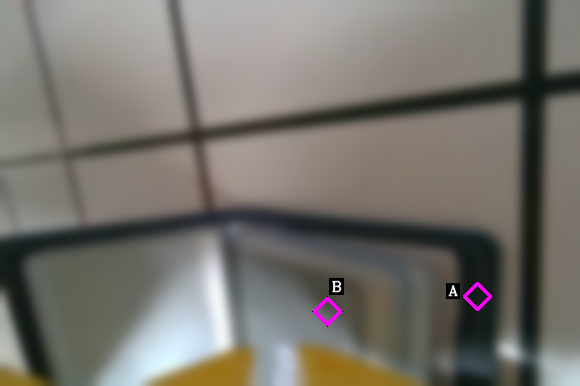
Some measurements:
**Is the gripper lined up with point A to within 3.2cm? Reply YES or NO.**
NO.

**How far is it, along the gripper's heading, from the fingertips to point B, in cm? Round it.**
Roughly 2cm.

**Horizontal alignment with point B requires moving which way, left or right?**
Right.

